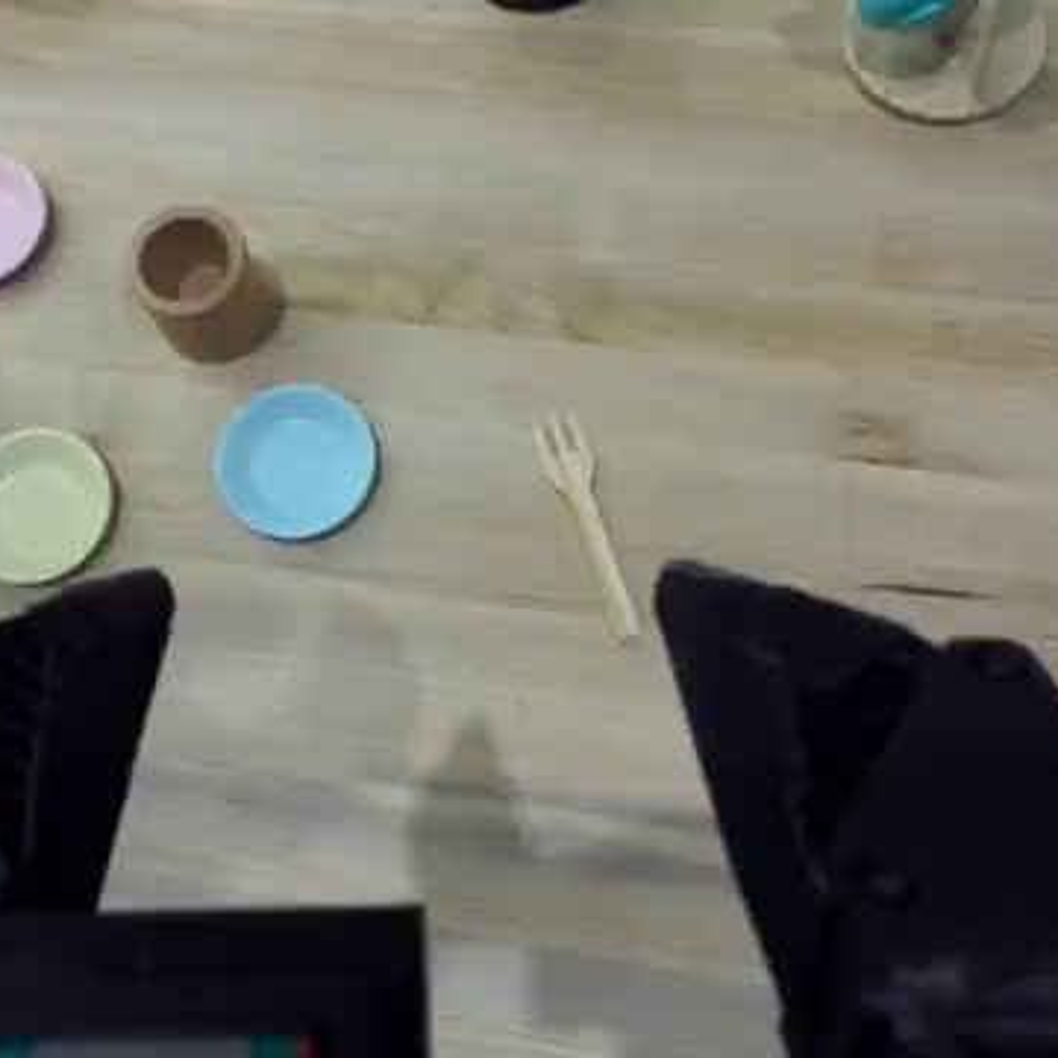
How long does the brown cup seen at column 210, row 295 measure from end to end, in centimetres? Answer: 8.0 cm
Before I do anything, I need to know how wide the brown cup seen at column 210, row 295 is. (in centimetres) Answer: 5.5 cm
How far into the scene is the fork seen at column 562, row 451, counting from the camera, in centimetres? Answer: 51.9 cm
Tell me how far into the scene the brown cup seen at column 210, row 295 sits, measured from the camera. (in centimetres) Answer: 49.7 cm
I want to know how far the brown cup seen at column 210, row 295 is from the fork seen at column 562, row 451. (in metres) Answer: 0.182 m
